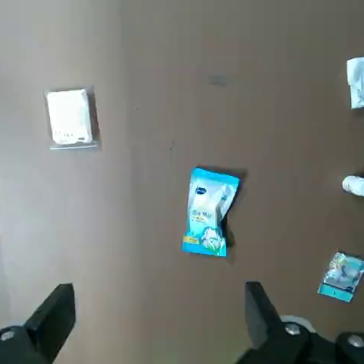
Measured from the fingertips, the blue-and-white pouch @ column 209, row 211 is 0.44 m away.
